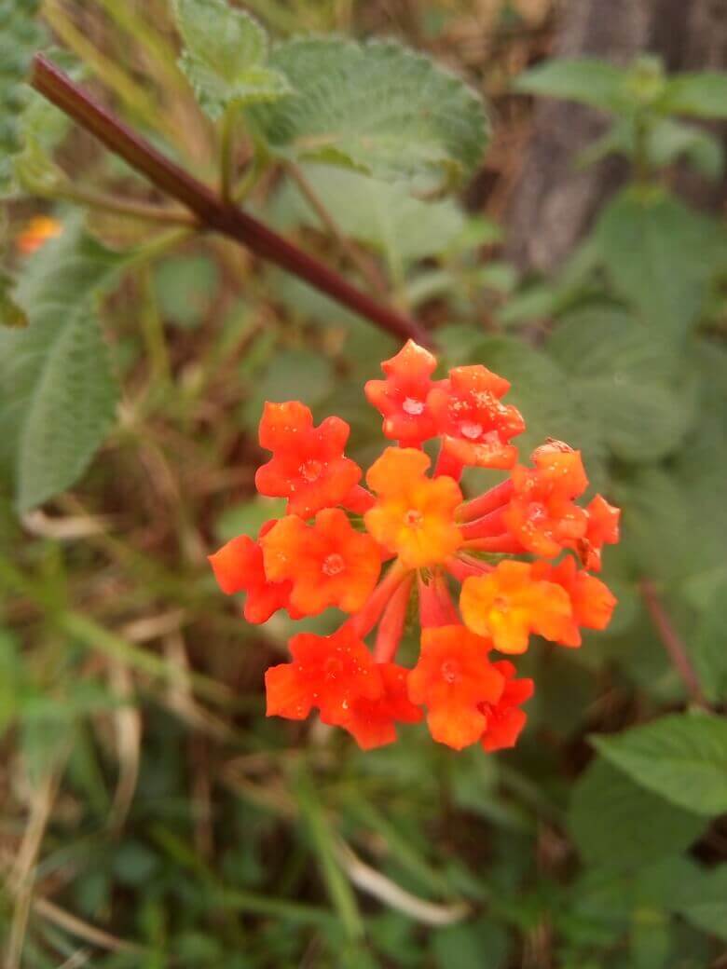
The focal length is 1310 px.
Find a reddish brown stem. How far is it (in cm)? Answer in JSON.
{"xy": [212, 202], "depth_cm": 14.0}
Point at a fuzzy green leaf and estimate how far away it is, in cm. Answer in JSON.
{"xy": [373, 110], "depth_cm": 14.1}
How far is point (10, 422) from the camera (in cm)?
15.2
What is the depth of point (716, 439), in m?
0.192
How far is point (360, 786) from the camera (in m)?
0.206
